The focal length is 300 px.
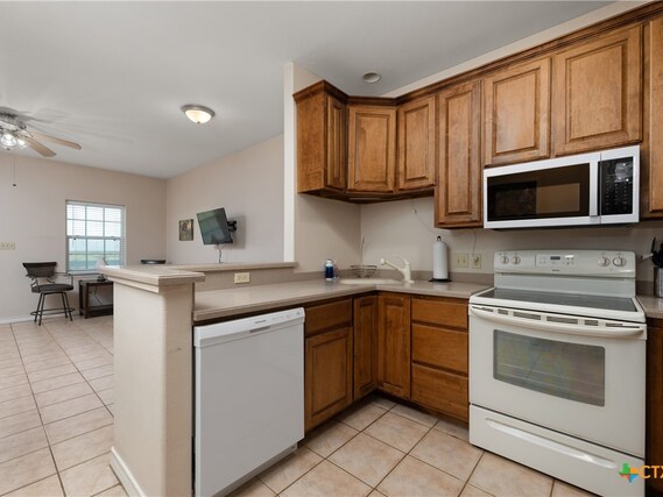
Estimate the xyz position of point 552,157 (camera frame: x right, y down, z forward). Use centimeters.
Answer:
(130, -53, 171)

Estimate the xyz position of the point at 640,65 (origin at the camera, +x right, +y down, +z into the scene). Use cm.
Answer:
(158, -93, 146)

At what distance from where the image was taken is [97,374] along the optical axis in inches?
113

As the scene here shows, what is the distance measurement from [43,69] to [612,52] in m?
4.03

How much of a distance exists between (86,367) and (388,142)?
3.53 m

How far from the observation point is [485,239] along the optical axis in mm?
2233

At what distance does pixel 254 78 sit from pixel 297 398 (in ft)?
8.49

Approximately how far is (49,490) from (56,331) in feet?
12.7

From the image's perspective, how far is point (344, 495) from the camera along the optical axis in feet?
4.57

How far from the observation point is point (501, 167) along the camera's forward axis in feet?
6.14

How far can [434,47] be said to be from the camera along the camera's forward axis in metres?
2.18

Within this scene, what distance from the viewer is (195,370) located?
1.26 metres

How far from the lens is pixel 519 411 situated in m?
1.53

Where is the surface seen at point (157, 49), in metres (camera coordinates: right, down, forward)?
(-1.29, -1.49, 2.32)

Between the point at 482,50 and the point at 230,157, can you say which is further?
the point at 230,157

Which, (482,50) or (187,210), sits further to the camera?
(187,210)

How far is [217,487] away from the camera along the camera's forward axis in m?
1.31

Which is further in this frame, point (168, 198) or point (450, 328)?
point (168, 198)

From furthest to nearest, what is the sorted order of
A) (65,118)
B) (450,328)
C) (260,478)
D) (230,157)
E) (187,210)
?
1. (187,210)
2. (230,157)
3. (65,118)
4. (450,328)
5. (260,478)

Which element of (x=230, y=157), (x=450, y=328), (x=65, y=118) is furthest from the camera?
(x=230, y=157)

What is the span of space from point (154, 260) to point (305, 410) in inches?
227

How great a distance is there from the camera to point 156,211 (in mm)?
6478

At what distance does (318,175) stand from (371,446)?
5.94 feet
